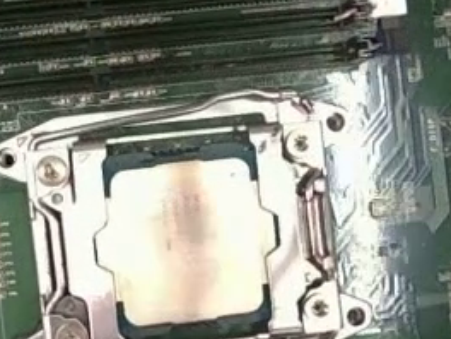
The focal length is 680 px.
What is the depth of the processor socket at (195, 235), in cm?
19.1
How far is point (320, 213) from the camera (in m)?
0.192
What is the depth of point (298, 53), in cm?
19.4
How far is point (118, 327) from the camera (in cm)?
18.7
